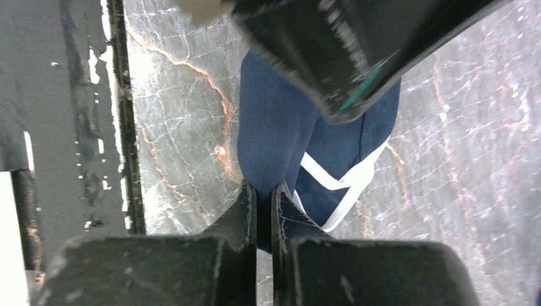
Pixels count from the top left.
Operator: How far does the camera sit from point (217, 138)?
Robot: 15.5 centimetres.
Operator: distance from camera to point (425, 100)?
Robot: 19.7 centimetres.
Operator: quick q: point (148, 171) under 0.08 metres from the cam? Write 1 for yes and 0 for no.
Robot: 0
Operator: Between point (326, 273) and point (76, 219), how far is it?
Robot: 14.8 centimetres.
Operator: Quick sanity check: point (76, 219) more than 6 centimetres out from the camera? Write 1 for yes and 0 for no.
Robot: 1
